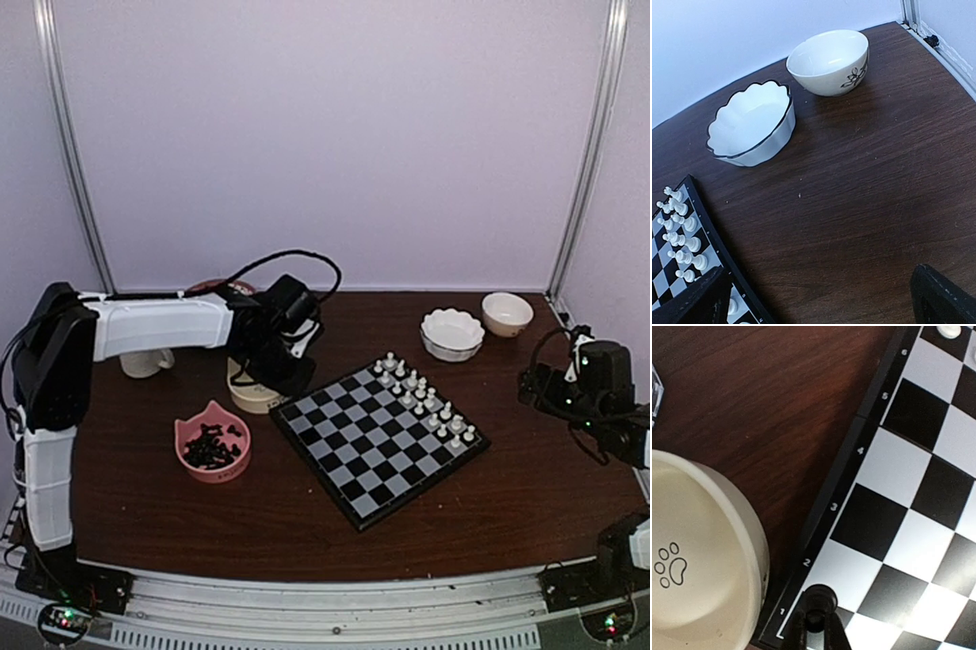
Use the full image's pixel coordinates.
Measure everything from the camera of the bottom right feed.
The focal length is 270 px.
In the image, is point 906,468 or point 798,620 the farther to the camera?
point 906,468

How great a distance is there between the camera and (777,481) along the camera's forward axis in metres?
0.149

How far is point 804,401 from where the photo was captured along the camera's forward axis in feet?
0.489

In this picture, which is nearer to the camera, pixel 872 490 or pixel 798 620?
pixel 798 620

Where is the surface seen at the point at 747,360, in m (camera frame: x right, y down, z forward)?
(-0.041, -0.080, 0.149)

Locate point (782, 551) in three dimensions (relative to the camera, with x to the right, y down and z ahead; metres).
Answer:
(-0.018, 0.036, 0.149)

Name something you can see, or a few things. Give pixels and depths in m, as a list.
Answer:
- empty cream paw-print bowl [655, 557]: 0.138 m

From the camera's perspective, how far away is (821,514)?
13.3 cm

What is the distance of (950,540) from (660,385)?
7.91 inches

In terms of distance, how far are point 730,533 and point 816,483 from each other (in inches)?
2.17

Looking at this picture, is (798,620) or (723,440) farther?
(723,440)

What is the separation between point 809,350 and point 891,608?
159 mm

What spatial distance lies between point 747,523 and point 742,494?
0.105 feet

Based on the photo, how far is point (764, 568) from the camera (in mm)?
128

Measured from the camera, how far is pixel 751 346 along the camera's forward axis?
0.149m

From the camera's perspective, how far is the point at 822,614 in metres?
0.091

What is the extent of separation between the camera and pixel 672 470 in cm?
13.7

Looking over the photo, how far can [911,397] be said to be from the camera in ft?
0.437
